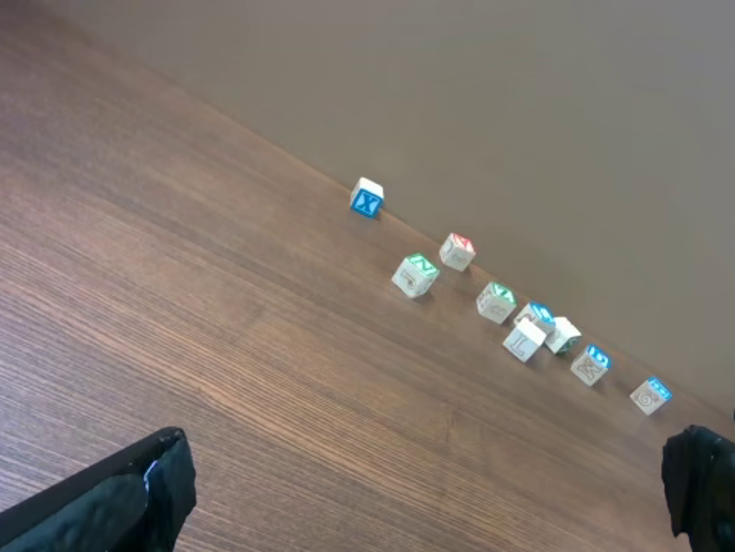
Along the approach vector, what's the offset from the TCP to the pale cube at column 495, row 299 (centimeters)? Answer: 40.2 cm
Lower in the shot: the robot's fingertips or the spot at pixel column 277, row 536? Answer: the spot at pixel column 277, row 536
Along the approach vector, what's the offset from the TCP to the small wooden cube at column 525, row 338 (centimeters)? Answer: 35.8 cm
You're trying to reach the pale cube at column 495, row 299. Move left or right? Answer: right
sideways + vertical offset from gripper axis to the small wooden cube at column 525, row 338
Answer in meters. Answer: 0.088 m to the right / 0.206 m down
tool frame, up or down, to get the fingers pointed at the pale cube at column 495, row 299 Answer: down
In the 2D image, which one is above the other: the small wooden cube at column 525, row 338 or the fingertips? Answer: the small wooden cube at column 525, row 338
